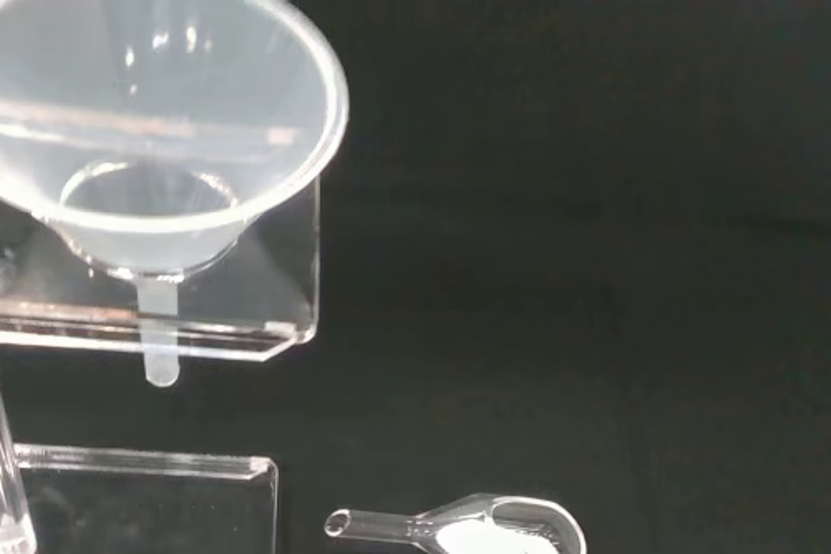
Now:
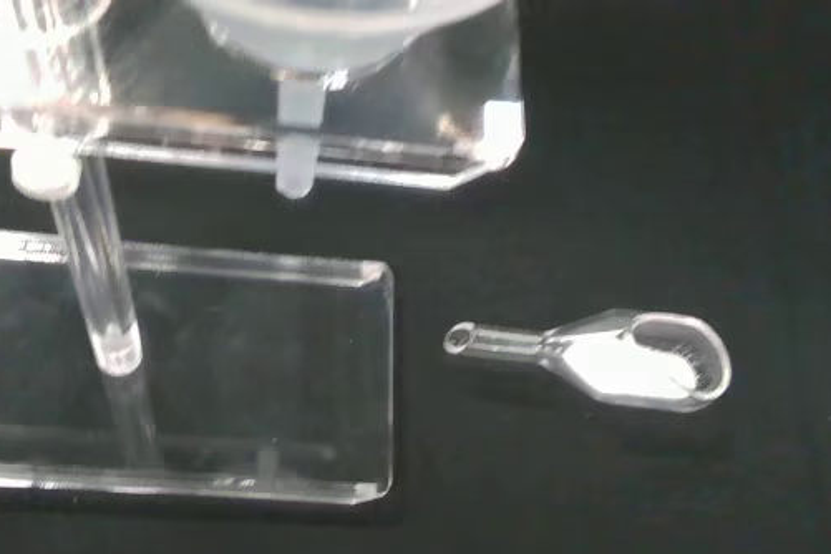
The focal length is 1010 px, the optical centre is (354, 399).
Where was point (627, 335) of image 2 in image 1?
[487, 518]
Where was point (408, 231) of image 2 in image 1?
[294, 431]
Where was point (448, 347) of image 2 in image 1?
[328, 531]
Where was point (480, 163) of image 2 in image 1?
[288, 338]
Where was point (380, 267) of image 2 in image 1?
[267, 462]
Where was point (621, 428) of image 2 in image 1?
out of view
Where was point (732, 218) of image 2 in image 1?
[584, 416]
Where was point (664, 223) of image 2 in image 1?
[524, 421]
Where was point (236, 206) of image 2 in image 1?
[136, 412]
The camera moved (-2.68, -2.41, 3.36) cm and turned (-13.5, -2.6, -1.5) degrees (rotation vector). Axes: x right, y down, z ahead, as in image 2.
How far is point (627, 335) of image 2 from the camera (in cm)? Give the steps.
In image 1: (487, 518)
Lens distortion: small
Without the rotation = (487, 518) rotated by (13.5, 2.6, 1.5) degrees = (534, 283)
Disparity in x = 534 − 627 = -93 px
Pixels from centre = 534 − 354 = 180 px
Depth = (focal length × move right − pixels from centre × move ahead) / disparity = (1010 × (-2.68) − 180 × 3.36) / (-93) = (-2706.8 − 604.8) / (-93) = -3311.6 / (-93) = 35.6 cm
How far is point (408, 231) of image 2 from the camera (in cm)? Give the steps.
In image 1: (294, 431)
Lens distortion: small
Without the rotation = (294, 431) rotated by (13.5, 2.6, 1.5) degrees = (342, 189)
Disparity in x = 342 − 408 = -66 px
Pixels from centre = 342 − 354 = -12 px
Depth = (focal length × move right − pixels from centre × move ahead) / disparity = (1010 × (-2.68) − (-12) × 3.36) / (-66) = (-2706.8 − (-40.32)) / (-66) = -2666.48 / (-66) = 40.4 cm
